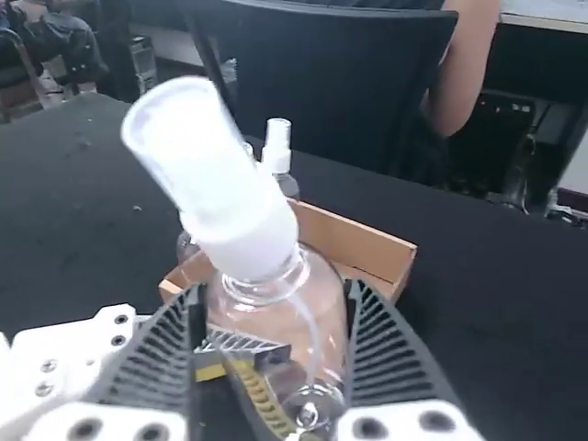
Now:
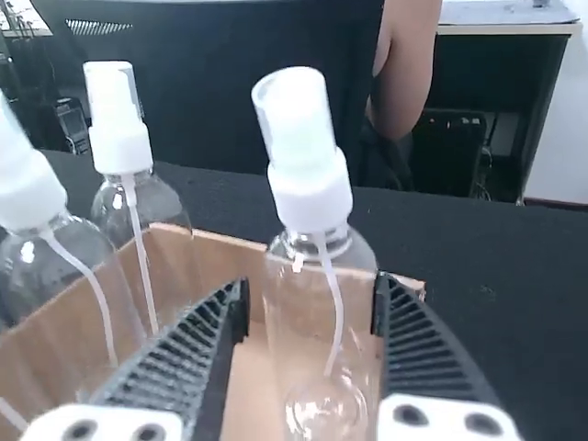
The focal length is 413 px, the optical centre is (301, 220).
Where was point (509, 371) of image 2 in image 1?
[458, 281]
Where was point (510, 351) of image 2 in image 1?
[462, 271]
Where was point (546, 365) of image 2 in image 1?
[480, 281]
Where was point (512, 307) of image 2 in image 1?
[470, 248]
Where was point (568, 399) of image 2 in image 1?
[487, 298]
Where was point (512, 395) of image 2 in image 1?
[456, 292]
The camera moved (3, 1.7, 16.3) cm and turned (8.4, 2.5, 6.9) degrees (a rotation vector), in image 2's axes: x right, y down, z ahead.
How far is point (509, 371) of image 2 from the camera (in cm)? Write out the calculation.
Same point in image 1: (458, 281)
Lens distortion: small
With the camera's turn undone = (458, 281) rotated by (-8.4, -2.5, -6.9) degrees = (452, 324)
Parallax in x = 452 - 509 = -57 px
Pixels from centre = 452 - 301 = 151 px
Depth = (focal length · move right - pixels from centre · move ahead) / parallax = (413 · 3 - 151 · 16.3) / (-57) = (1239 - 2461.3) / (-57) = -1222.3 / (-57) = 21.4 cm
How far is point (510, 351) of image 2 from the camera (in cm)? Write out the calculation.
Same point in image 1: (462, 271)
Lens distortion: small
With the camera's turn undone = (462, 271) rotated by (-8.4, -2.5, -6.9) degrees = (454, 313)
Parallax in x = 454 - 510 = -56 px
Pixels from centre = 454 - 301 = 153 px
Depth = (focal length · move right - pixels from centre · move ahead) / parallax = (413 · 3 - 153 · 16.3) / (-56) = (1239 - 2493.9) / (-56) = -1254.9 / (-56) = 22.4 cm
